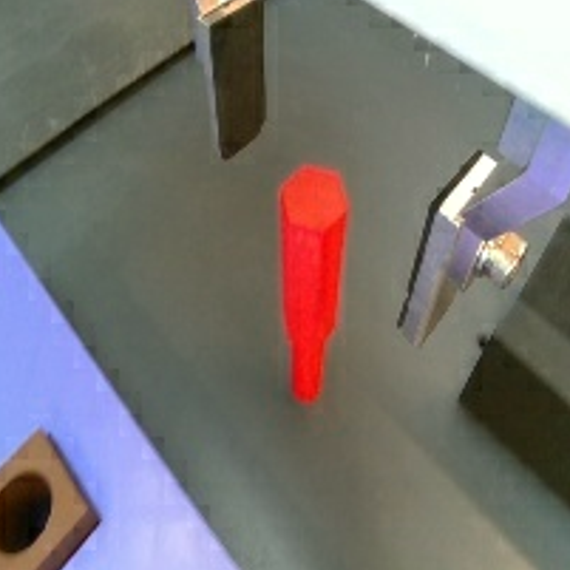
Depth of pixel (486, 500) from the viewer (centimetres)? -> 19.5
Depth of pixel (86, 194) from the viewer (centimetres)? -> 28.4
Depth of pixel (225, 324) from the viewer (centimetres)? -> 23.9
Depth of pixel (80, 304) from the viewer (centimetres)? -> 24.6
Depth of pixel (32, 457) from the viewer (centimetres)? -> 14.3
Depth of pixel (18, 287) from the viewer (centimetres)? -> 18.6
